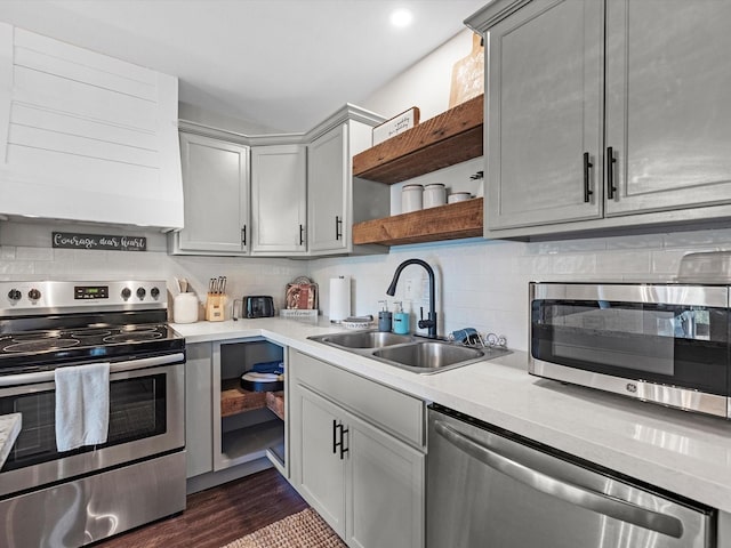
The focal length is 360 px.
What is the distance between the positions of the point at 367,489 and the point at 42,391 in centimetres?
145

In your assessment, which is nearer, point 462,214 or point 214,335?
point 462,214

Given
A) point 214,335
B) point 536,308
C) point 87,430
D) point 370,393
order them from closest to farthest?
point 536,308 < point 370,393 < point 87,430 < point 214,335

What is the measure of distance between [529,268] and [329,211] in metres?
1.28

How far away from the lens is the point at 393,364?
4.40 feet

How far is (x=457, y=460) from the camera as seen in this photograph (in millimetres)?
1041

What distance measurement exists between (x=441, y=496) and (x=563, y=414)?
1.54ft

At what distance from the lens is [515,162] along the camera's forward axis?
1.25 meters

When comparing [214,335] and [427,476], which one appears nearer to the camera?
[427,476]

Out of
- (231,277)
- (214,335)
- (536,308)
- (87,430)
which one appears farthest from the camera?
(231,277)

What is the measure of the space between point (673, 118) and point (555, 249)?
631 millimetres

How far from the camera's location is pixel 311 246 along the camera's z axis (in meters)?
2.51

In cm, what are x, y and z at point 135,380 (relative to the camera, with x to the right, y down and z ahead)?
(-114, 53, 176)

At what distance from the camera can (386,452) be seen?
4.22 ft

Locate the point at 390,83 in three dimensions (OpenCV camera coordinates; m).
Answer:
(0.16, -1.24, 2.32)

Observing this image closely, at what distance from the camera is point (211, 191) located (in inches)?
95.7

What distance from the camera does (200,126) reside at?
2.36 m

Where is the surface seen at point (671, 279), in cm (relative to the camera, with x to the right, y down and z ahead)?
(101, 2, 118)

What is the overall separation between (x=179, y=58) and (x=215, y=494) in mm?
2551

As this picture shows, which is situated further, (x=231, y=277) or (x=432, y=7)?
(x=231, y=277)

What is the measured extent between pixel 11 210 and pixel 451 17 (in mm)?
2344

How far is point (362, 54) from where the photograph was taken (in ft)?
6.72

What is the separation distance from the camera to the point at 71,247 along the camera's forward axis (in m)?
2.17
